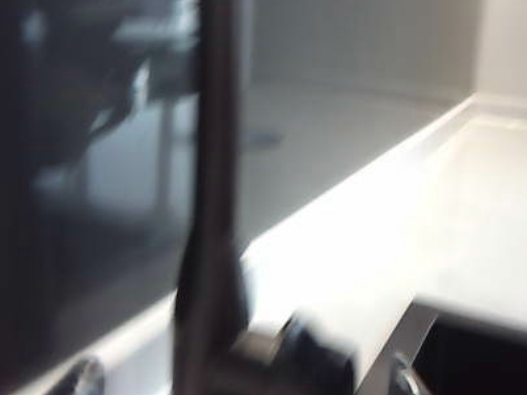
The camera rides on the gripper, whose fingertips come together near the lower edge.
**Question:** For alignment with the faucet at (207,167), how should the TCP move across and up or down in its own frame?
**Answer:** left: 37 mm, then down: 66 mm

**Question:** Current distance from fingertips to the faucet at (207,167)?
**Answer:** 189 mm

